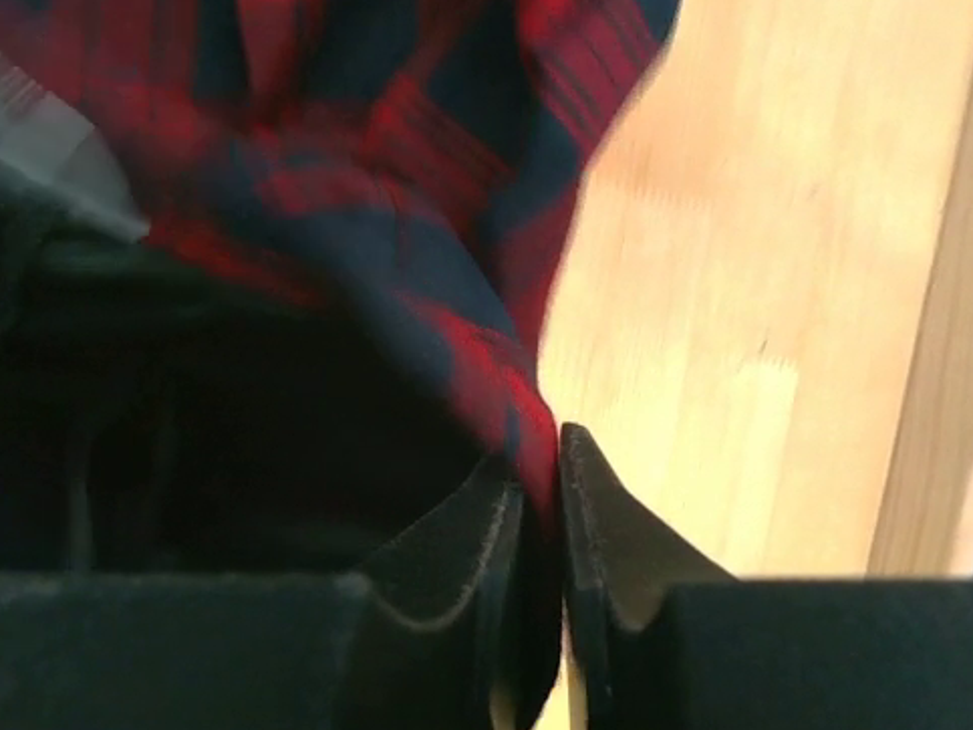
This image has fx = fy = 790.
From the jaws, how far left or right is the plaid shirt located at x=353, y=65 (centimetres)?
6.1 to the left

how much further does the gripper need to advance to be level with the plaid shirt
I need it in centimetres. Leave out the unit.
14.0

